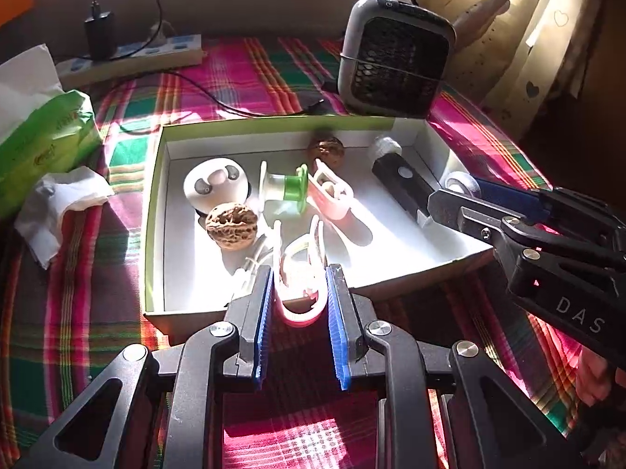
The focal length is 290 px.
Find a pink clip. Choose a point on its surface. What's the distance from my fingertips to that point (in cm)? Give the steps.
Where the fingertips would meet: pixel (297, 275), depth ≈ 13.1 cm
Pink clip: pixel (331, 195), depth ≈ 20.7 cm
Forward = object depth - fingertip depth = 20.7 - 13.1 = 7.6 cm
Right of the fingertips ≈ 2.4 cm
Down from the fingertips ≈ -3.8 cm
Distance = sqrt(forward^2 + right^2 + down^2) = sqrt(7.6^2 + 2.4^2 + (-3.8)^2) = 8.8 cm
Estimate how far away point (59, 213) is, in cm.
14.6
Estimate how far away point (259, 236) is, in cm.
18.6
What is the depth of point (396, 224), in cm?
20.8
